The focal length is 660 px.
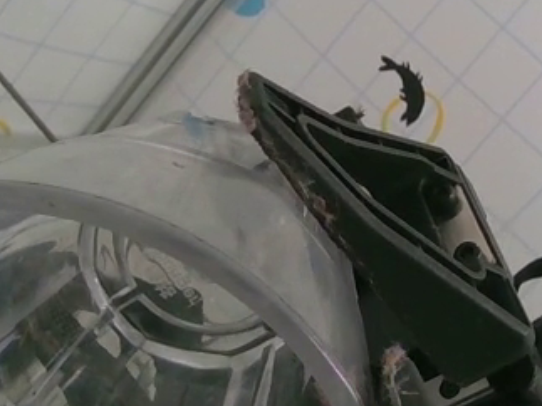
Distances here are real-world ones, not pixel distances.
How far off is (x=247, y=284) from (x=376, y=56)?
0.71 m

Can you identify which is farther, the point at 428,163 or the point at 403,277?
the point at 428,163

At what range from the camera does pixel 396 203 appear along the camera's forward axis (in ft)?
0.56

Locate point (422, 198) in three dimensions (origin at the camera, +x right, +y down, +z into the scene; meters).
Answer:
(0.039, -0.001, 0.168)

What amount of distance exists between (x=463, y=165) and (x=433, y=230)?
0.58m

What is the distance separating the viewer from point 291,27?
78.9 centimetres

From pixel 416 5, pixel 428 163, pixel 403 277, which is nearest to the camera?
pixel 403 277

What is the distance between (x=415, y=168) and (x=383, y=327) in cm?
4.6

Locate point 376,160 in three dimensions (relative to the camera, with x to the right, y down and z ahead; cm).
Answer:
(2.6, -1.0, 15.7)

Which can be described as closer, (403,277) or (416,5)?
(403,277)

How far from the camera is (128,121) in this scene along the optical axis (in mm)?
873

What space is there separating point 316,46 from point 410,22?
0.381 ft

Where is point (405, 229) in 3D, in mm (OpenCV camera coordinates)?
(28, 5, 136)

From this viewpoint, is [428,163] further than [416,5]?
No

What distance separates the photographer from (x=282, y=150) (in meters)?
0.12

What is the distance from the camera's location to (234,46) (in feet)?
2.69

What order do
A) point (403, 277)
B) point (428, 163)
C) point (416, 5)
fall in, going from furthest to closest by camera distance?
1. point (416, 5)
2. point (428, 163)
3. point (403, 277)

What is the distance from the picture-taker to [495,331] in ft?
0.44

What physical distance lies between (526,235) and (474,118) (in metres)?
0.14

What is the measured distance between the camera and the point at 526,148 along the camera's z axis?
686 mm

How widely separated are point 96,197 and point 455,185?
118 millimetres

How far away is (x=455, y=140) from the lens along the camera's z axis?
2.353 feet

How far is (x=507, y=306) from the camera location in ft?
0.46
